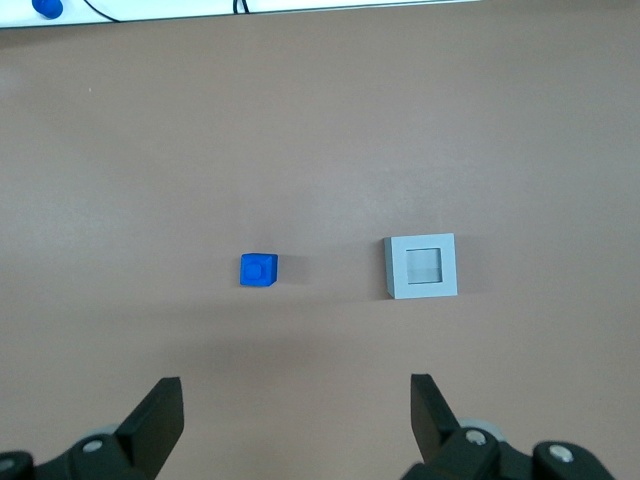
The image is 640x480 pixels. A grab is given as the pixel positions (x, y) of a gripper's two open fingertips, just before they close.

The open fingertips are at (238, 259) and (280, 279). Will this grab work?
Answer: Yes

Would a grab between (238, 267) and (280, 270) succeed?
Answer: Yes

